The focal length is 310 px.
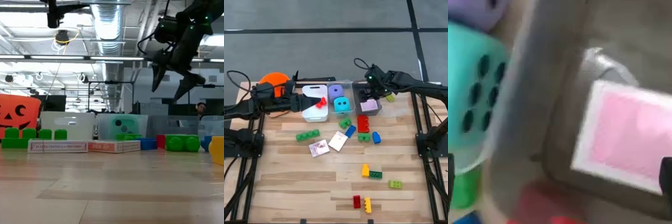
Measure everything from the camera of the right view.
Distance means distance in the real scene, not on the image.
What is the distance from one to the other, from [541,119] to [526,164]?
0.133 ft

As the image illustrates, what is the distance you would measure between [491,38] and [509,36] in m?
0.063

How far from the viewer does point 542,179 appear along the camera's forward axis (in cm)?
25.3

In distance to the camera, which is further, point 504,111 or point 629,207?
point 629,207

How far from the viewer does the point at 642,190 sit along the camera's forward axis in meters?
0.237

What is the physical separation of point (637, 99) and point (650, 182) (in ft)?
0.186

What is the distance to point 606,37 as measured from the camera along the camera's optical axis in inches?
9.70

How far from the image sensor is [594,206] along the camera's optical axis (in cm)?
24.5

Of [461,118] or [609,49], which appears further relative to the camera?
[609,49]

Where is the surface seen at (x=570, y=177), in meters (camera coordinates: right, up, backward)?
(0.008, -0.052, -0.248)

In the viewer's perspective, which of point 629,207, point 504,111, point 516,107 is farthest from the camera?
point 629,207

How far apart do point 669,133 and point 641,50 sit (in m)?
0.069

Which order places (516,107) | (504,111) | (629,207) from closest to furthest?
1. (504,111)
2. (516,107)
3. (629,207)

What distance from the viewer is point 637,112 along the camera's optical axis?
0.217 m

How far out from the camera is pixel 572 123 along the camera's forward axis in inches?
9.82

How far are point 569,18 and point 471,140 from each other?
0.121 m

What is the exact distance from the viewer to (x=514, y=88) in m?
0.196

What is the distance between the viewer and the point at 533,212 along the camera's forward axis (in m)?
0.222

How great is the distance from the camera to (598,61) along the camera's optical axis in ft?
0.811

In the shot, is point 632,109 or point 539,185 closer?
point 632,109

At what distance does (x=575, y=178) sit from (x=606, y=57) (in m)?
0.099

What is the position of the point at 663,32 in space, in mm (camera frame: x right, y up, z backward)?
(77, 59, -239)

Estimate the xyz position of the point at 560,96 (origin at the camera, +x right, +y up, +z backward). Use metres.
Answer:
(0.000, 0.013, -0.252)
